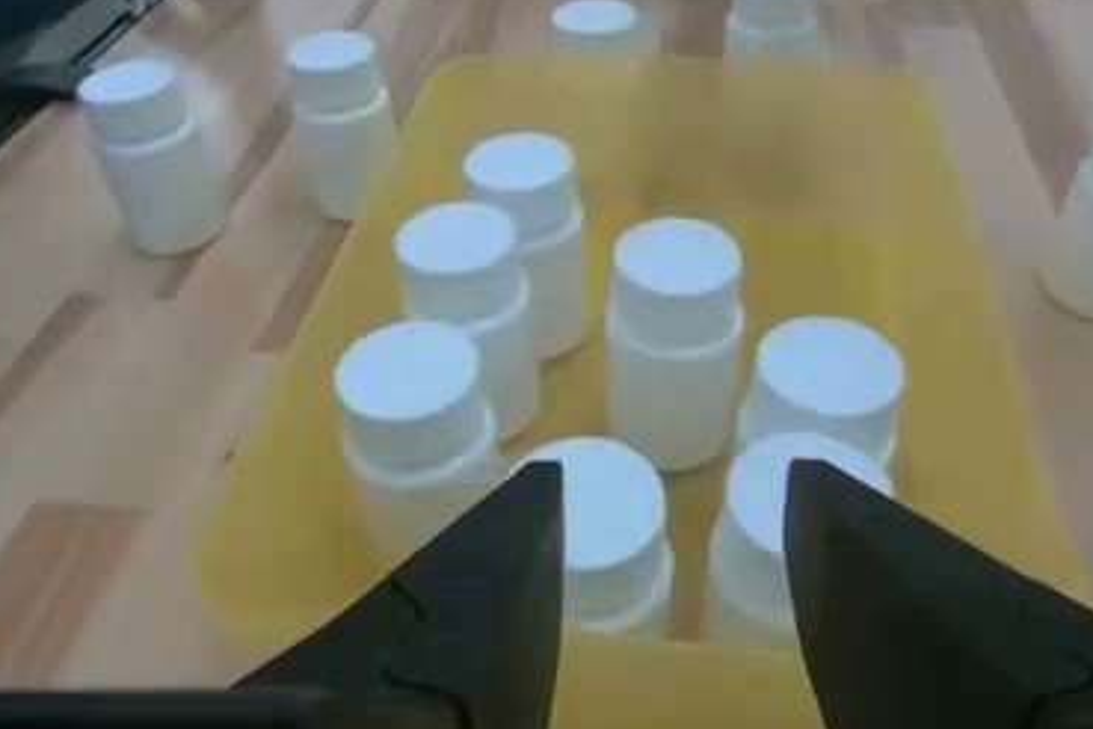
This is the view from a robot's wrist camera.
> gripper aperture needed for the white bottle located at 149,149? I need it in m. Number only.
0.038
> Measure the white bottle located at 149,149 for me, longest side. I need it in m. Number only.
0.076
> Give the 3D distance separating the tray located at 789,149 and the white bottle located at 149,149. I need it in m. Number only.
0.250
> Quick one: depth of the white bottle located at 149,149? I need it in m. Number only.
0.368
